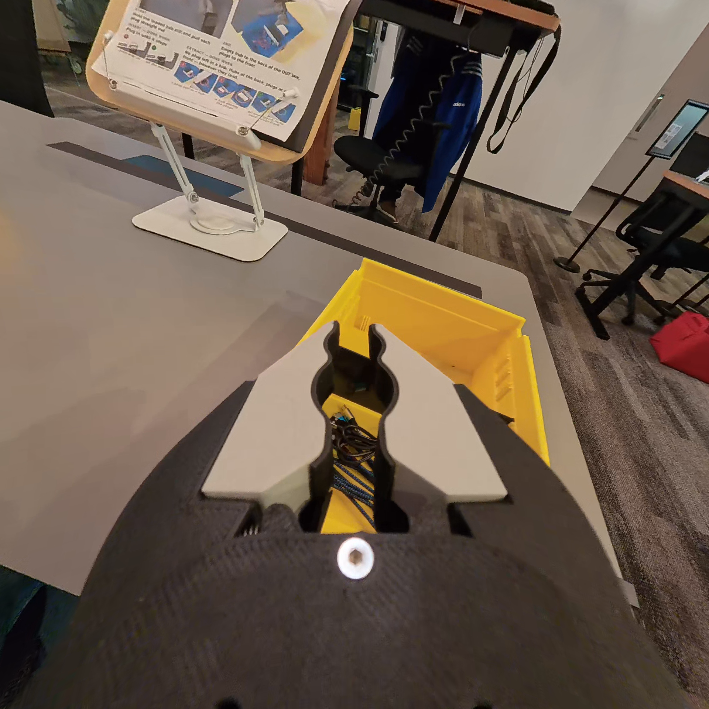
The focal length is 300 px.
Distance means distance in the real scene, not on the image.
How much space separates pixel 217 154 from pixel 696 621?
13.169 ft

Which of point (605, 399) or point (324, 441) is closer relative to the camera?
point (324, 441)

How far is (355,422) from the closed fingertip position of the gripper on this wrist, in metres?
0.189

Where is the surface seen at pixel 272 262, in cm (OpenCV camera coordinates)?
(-14.1, -15.8, 51.2)

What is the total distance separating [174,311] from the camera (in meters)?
0.384

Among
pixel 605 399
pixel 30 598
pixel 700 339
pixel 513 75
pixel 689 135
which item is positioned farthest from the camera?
pixel 513 75

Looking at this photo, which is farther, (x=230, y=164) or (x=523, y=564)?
(x=230, y=164)

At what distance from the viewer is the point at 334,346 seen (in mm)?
127

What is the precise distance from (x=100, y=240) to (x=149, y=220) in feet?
0.290

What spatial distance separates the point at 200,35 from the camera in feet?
1.321

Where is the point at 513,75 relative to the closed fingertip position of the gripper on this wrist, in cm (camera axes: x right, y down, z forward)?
(157.4, -275.3, 279.4)

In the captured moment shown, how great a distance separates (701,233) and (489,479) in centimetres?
778.8

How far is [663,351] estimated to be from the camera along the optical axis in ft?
6.375

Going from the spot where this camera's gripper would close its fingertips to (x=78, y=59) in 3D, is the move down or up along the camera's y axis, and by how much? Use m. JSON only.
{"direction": "up", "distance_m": 3.688}

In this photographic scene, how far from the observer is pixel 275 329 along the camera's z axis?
0.402 meters

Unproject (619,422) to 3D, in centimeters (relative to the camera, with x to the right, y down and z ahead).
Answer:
(129.4, 33.1, 145.5)

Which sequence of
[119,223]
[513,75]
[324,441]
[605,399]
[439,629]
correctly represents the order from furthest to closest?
1. [513,75]
2. [605,399]
3. [119,223]
4. [324,441]
5. [439,629]

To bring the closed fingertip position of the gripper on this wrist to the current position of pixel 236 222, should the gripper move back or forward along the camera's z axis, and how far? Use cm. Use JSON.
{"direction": "forward", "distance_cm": 40.5}

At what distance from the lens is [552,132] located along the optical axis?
138.57 inches

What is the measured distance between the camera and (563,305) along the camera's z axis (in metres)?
2.197

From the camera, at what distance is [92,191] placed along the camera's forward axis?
540 mm

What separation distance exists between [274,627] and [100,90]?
652 mm

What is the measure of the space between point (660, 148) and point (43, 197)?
3364 millimetres

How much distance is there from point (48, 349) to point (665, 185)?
3035 millimetres

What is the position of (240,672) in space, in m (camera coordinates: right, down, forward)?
(-0.015, 0.041, 0.039)

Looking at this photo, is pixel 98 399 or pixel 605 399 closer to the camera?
pixel 98 399

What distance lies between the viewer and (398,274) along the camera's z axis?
371mm
